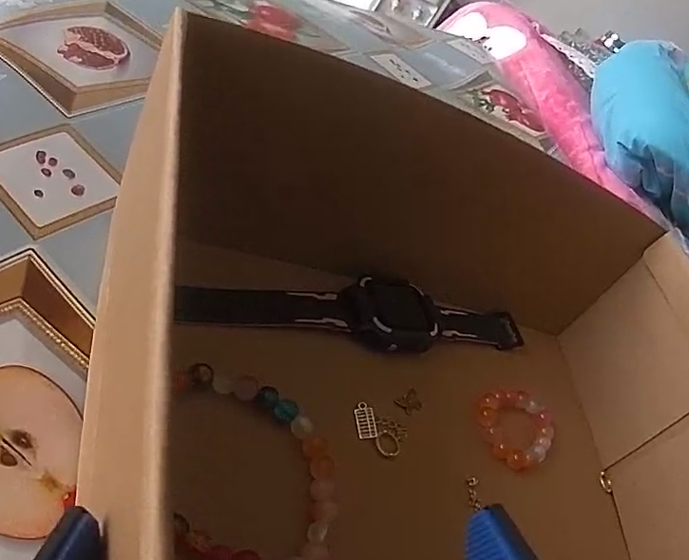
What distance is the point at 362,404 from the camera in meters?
0.26

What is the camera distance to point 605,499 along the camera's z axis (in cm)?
29.9

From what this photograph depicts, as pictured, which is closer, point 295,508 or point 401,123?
point 295,508

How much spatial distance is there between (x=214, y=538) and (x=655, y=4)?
273.0cm

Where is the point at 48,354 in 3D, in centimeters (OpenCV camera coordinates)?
(-11.6, 2.7, 20.8)

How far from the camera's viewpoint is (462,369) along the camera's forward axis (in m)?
0.30

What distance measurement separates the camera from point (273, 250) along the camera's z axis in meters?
0.28

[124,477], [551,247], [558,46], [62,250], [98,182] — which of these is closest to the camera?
[124,477]

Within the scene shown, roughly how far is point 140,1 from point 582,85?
0.66 m

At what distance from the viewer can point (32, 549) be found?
0.16 m

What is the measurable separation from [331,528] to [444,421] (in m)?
0.09

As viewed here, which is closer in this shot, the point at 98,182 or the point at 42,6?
the point at 98,182

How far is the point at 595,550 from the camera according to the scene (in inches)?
10.67

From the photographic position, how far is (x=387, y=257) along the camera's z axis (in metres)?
0.30

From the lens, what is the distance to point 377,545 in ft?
0.71

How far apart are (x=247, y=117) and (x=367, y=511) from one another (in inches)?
6.62

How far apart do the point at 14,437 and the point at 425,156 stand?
20.6 centimetres

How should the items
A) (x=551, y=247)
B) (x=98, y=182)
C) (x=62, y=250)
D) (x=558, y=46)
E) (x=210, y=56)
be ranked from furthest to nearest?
1. (x=558, y=46)
2. (x=551, y=247)
3. (x=98, y=182)
4. (x=62, y=250)
5. (x=210, y=56)

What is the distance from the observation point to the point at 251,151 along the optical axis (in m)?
0.24

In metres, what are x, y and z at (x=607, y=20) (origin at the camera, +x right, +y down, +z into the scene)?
(1.150, -1.153, 2.182)

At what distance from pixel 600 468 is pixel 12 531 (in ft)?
1.01

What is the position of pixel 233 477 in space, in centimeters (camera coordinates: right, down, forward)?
(-4.1, 7.4, 20.7)

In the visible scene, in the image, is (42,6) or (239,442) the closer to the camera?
(239,442)
